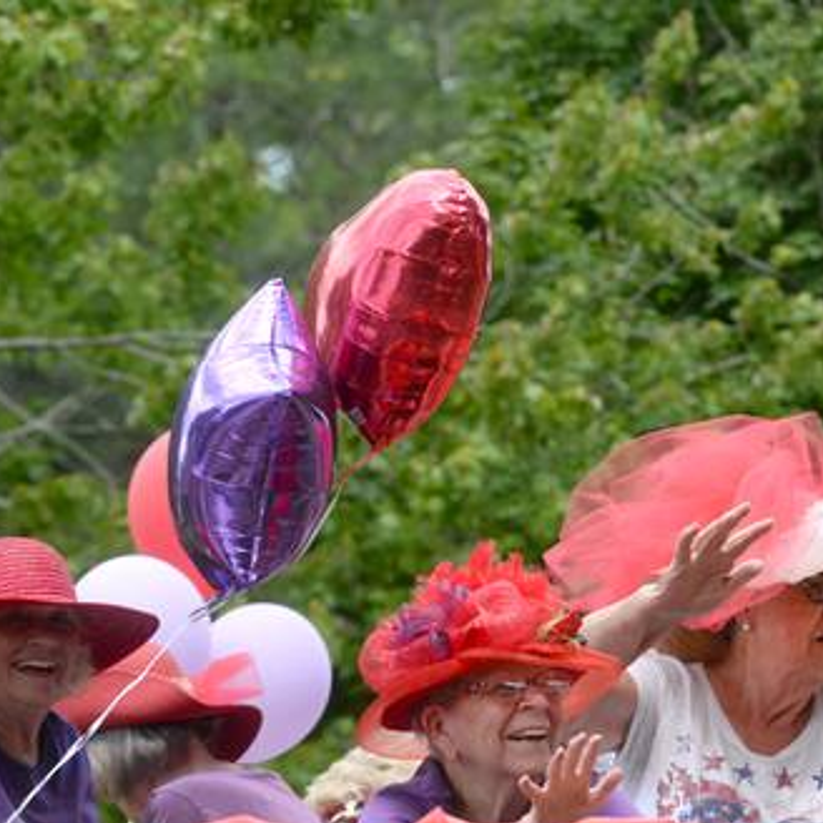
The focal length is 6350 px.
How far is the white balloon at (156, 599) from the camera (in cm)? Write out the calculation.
Edge pixels: (88, 571), (209, 660)
Actual size ≈ 33.2 cm
Size in the image = √((209 - 88)² + (660 - 571)²) = 150 px
Depth = focal length · actual size / size in the image = 6350 · 33.2 / 150 = 1405.5 cm
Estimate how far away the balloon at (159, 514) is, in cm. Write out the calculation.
Edge pixels: (160, 434), (203, 597)
Actual size ≈ 38.5 cm
Size in the image = √((203 - 160)² + (597 - 434)²) = 169 px
Depth = focal length · actual size / size in the image = 6350 · 38.5 / 169 = 1446.6 cm
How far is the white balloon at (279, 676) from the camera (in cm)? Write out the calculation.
Edge pixels: (266, 602), (266, 762)
Actual size ≈ 38.5 cm
Size in the image = 762 - 602 = 160 px
Depth = focal length · actual size / size in the image = 6350 · 38.5 / 160 = 1528.0 cm
